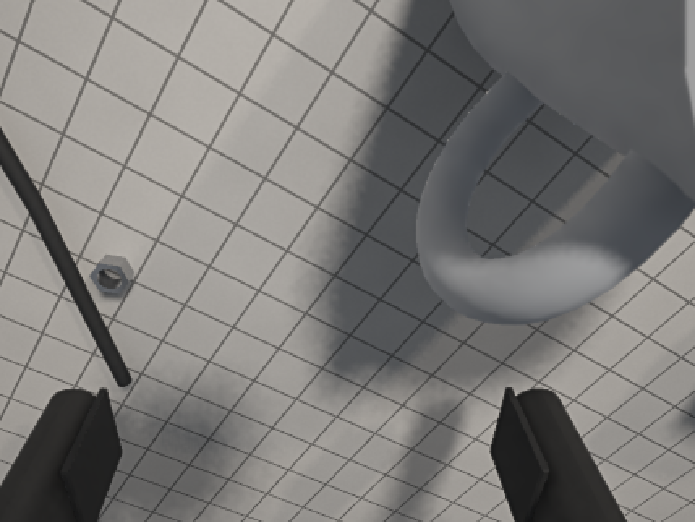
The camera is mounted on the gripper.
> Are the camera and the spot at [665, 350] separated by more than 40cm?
Nope
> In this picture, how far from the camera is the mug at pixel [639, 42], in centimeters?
4.7cm
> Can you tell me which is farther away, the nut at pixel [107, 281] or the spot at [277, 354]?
The spot at [277, 354]
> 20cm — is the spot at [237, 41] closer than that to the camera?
Yep
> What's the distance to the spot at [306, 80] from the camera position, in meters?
0.119m
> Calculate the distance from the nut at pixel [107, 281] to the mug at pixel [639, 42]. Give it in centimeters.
14.0cm
